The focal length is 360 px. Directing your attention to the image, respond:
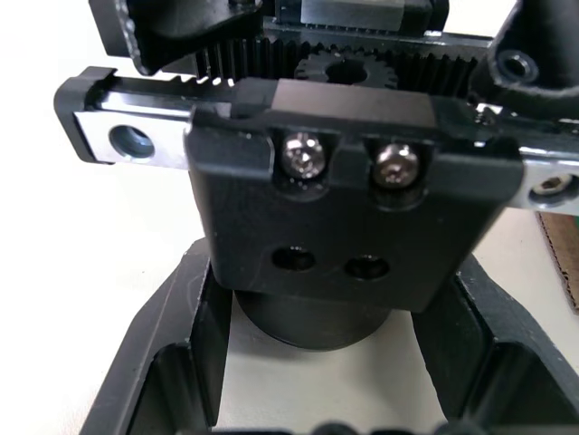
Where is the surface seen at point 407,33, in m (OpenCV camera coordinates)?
(0.021, -0.032, 0.060)

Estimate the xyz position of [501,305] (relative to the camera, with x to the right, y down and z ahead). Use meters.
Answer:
(0.039, 0.016, 0.062)

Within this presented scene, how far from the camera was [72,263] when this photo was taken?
100mm

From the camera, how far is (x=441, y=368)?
70mm

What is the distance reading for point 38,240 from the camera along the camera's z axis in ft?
0.339

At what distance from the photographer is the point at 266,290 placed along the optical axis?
0.062 meters

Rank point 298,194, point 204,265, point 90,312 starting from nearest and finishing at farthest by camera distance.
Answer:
point 298,194 → point 204,265 → point 90,312

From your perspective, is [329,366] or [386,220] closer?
[386,220]

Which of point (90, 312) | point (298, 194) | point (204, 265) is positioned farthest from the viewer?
point (90, 312)

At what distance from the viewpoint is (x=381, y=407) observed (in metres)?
0.083

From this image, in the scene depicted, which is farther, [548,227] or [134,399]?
[548,227]

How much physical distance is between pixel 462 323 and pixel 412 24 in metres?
0.054

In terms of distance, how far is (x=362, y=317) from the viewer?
78mm

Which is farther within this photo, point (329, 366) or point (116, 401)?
point (329, 366)

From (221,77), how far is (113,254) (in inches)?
2.47

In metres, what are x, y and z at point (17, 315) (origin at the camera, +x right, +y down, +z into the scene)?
(-0.070, 0.026, 0.091)

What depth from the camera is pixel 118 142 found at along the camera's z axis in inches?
2.25

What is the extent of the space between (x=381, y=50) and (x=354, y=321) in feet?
0.179

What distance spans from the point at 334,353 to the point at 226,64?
72 mm

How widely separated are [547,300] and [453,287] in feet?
0.192

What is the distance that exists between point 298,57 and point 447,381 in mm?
67

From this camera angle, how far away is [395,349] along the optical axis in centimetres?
9.0

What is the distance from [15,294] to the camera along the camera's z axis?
94 mm
